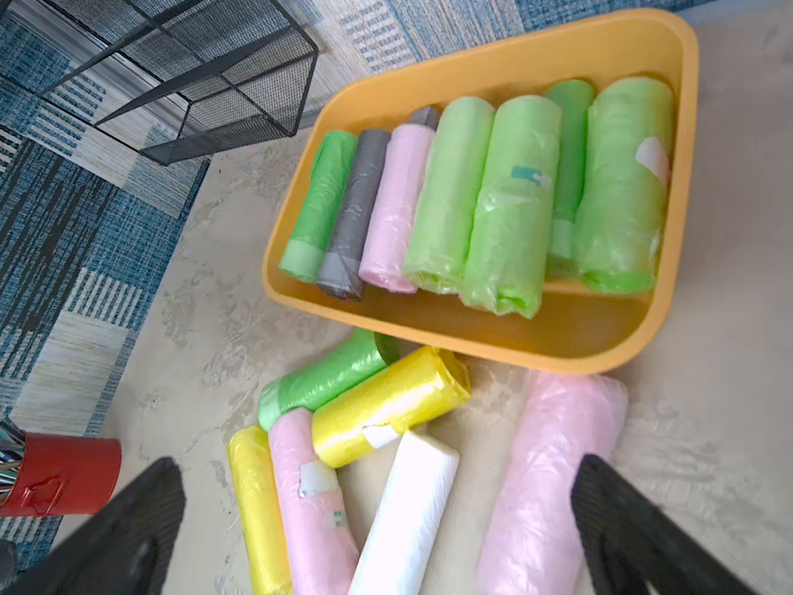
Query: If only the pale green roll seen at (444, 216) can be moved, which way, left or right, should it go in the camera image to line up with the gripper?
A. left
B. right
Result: A.
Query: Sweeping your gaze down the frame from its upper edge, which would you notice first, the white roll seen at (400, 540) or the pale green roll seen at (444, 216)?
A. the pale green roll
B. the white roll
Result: A.
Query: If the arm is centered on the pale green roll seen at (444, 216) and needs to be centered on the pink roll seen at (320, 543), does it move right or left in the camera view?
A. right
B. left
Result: B.
